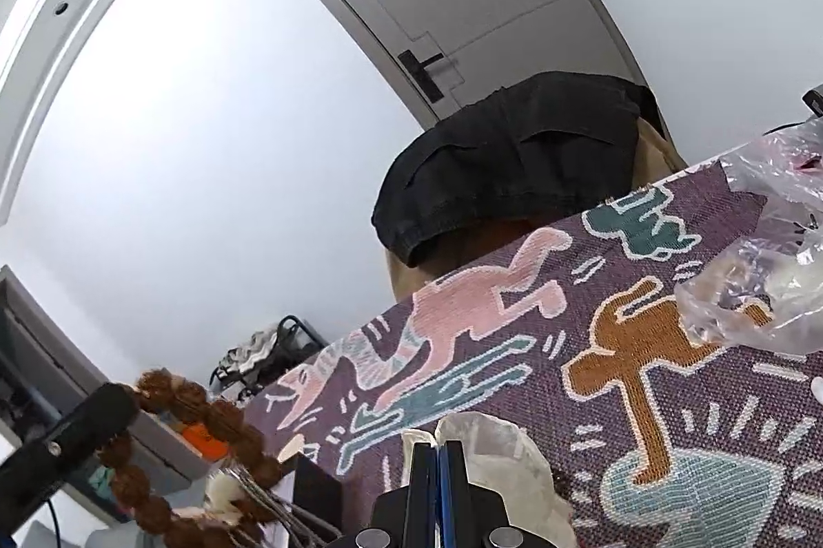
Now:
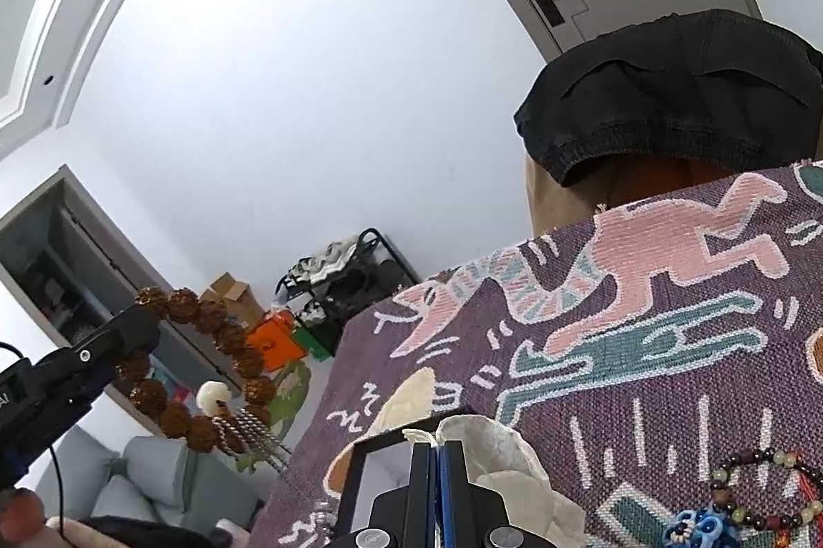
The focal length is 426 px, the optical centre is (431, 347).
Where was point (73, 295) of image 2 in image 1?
[21, 395]
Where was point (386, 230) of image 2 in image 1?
[303, 316]
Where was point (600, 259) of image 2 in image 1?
[419, 329]
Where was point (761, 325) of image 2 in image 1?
[530, 360]
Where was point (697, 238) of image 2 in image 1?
[494, 296]
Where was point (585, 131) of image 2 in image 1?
[422, 216]
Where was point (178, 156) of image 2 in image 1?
[108, 257]
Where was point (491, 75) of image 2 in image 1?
[381, 158]
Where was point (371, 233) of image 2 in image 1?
[290, 320]
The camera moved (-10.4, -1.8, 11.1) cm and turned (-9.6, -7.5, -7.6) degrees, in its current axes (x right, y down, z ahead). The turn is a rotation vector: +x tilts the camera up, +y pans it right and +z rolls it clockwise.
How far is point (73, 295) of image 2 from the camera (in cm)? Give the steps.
In image 1: (21, 395)
Lens distortion: too large to triangulate
Depth ≈ 235.7 cm
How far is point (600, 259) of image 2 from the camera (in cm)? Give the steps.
In image 1: (419, 329)
Lens distortion: too large to triangulate
Depth ≈ 38.6 cm
